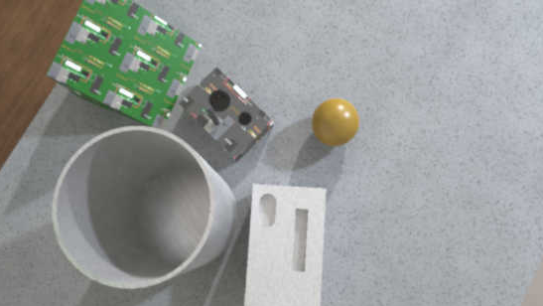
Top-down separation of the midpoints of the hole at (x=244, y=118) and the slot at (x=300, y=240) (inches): 6.6
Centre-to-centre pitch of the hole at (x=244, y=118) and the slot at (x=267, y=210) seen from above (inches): 4.9
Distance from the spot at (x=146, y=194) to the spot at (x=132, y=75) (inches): 6.1
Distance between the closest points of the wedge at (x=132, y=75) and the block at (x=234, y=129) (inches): 0.6
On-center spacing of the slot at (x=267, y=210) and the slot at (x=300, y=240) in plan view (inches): 2.0
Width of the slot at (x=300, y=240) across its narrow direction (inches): 0.6
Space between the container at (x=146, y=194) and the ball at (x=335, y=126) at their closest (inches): 5.1
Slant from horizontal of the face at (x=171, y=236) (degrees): 0
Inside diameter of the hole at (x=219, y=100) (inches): 1.2
